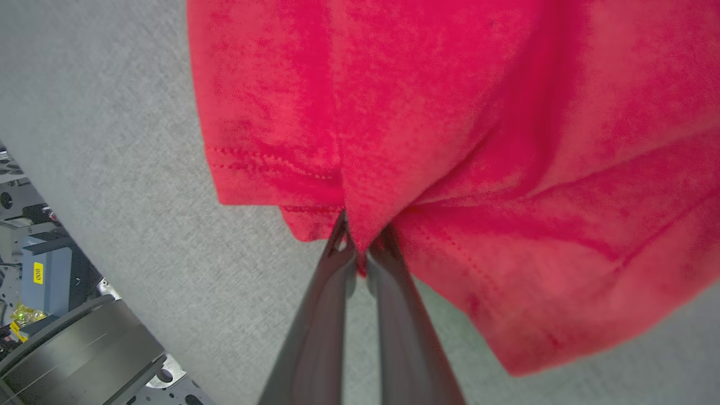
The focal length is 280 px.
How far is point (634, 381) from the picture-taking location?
0.096 meters

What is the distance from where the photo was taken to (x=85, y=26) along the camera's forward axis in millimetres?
102

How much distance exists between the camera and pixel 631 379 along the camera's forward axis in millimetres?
96

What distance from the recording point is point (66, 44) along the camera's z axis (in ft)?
0.337

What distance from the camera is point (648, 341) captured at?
9.2 cm

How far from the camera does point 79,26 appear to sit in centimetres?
10.2
